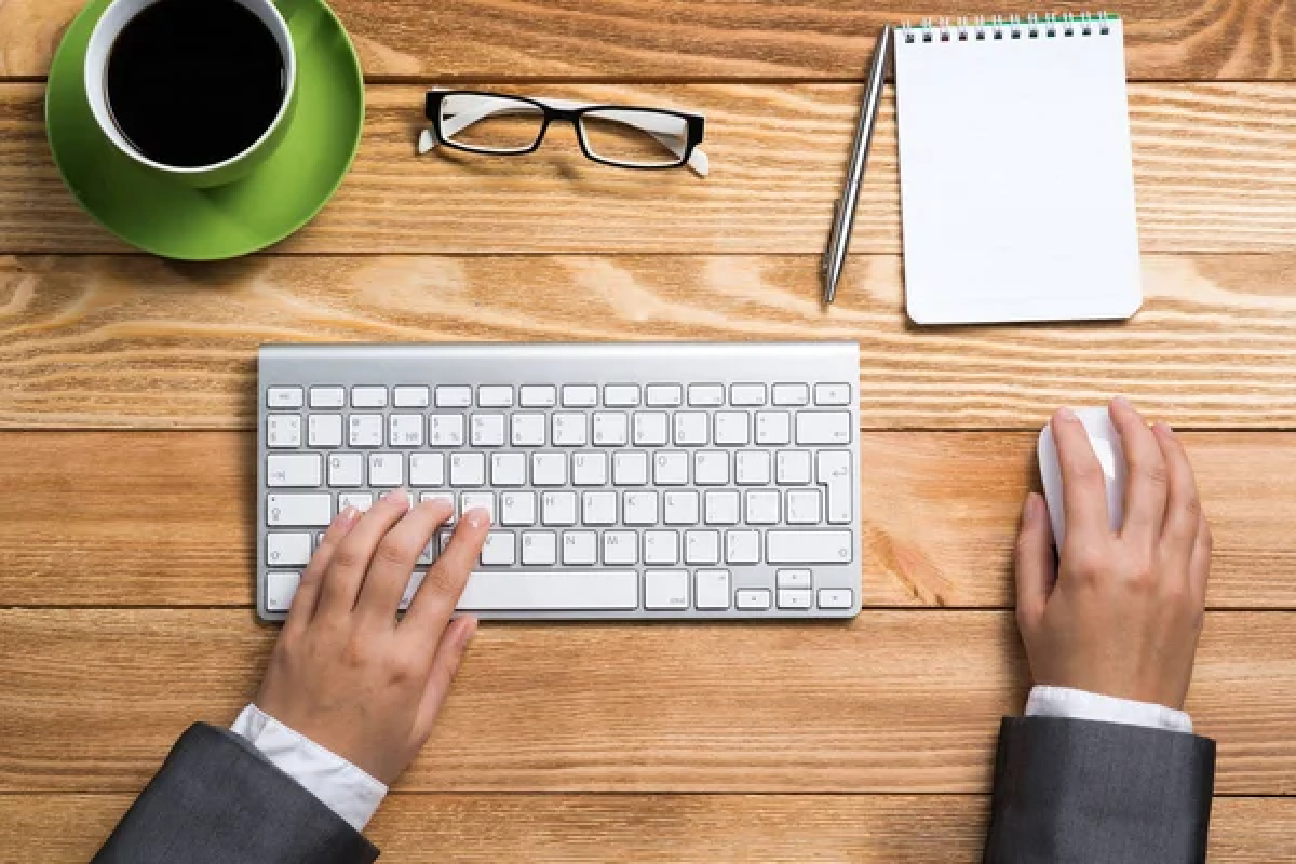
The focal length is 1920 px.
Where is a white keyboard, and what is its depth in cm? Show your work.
Location: (582, 469)
Opposite edges: (258, 448), (858, 491)
Span in pixels = sqrt((858 - 258)^2 + (491 - 448)^2) = 602 px
True span ≈ 28.2 cm
Distance from the camera = focal length * true span / span in pixels = 1920 * 28.2 / 602 = 89.9 cm
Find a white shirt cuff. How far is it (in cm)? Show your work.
Location: (1104, 709)
Opposite edges: (1029, 698), (1191, 722)
Span in pixels = sqrt((1191 - 1029)^2 + (722 - 698)^2) = 164 px
True span ≈ 7.5 cm
Distance from the camera = focal length * true span / span in pixels = 1920 * 7.5 / 164 = 87.8 cm
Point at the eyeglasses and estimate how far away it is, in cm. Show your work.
Location: (588, 119)
Opposite edges: (426, 113), (700, 141)
Span in pixels = sqrt((700 - 426)^2 + (141 - 113)^2) = 275 px
True span ≈ 13.2 cm
Distance from the camera = focal length * true span / span in pixels = 1920 * 13.2 / 275 = 92.2 cm
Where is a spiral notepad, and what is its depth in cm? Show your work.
Location: (1016, 171)
Opposite edges: (1005, 20), (1029, 320)
Span in pixels = sqrt((1029 - 1005)^2 + (320 - 20)^2) = 301 px
True span ≈ 14.3 cm
Distance from the camera = focal length * true span / span in pixels = 1920 * 14.3 / 301 = 91.2 cm
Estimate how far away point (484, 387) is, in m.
0.899
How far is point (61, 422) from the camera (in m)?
0.919
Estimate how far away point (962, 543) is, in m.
0.913
